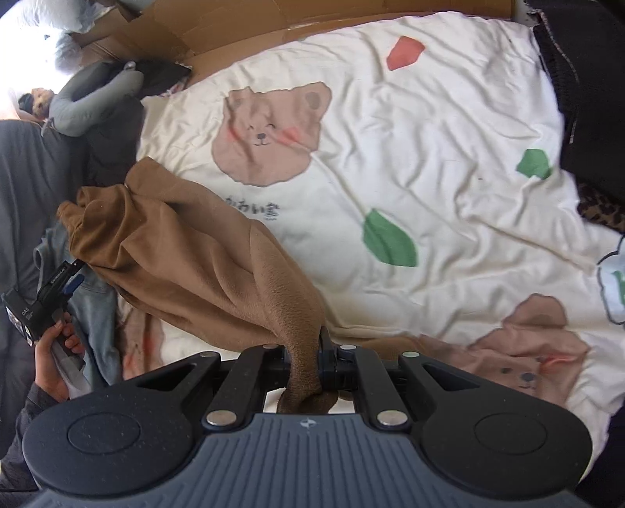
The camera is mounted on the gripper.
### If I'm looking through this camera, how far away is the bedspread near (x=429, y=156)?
It's about 302 millimetres away.

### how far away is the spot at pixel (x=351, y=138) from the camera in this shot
Around 345 millimetres.

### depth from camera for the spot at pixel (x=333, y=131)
I'd estimate 356 millimetres.

